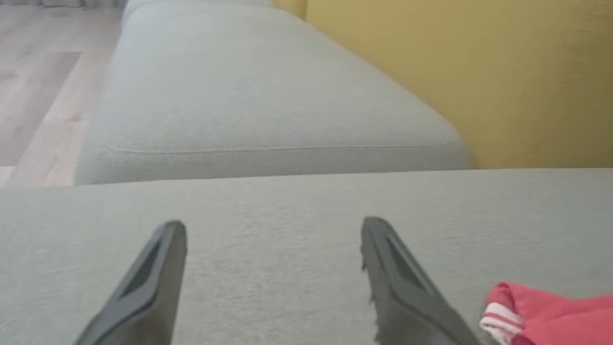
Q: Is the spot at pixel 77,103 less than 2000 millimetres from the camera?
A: Yes.
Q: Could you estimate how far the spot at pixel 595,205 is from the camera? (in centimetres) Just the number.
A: 42.5
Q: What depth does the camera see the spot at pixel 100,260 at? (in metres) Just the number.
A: 0.282
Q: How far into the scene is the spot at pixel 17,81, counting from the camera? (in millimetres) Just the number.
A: 1692
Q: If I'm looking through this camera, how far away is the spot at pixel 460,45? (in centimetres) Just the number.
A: 77.3
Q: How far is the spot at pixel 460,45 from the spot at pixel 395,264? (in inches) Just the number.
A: 29.8
